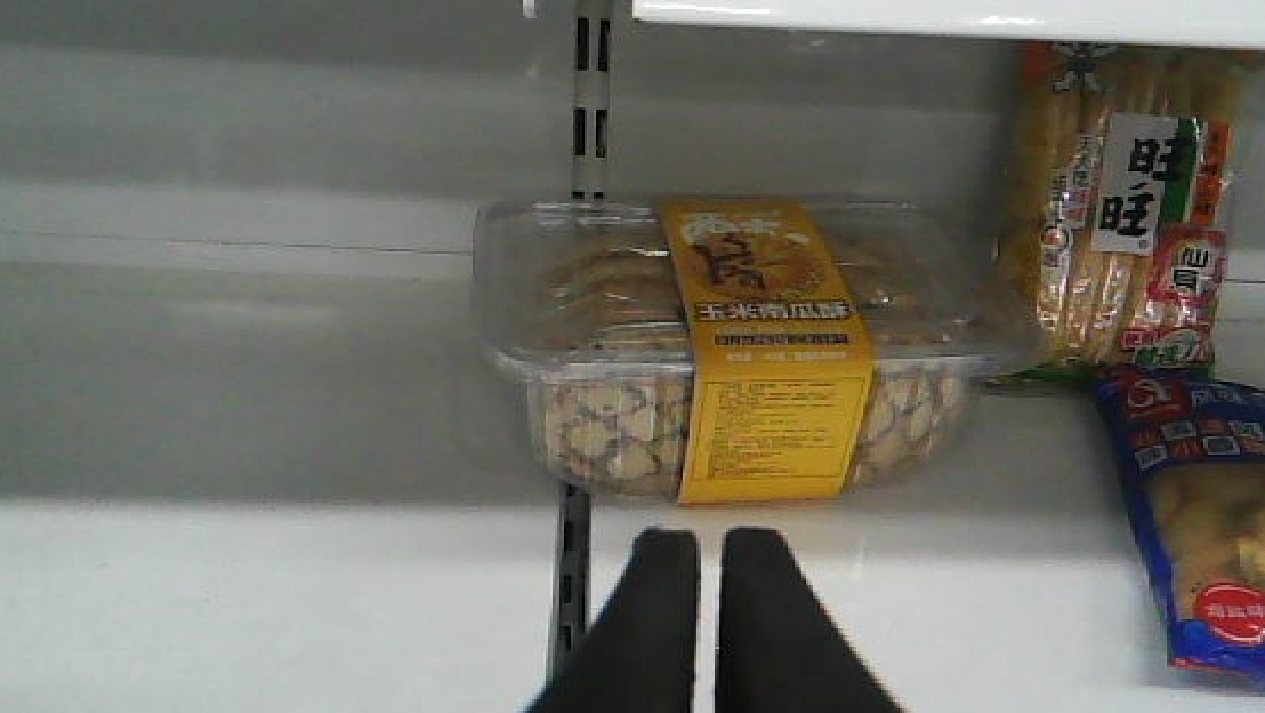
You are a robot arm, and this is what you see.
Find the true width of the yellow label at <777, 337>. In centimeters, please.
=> 7.0 cm.
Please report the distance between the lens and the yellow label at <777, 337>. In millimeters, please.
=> 452 mm.
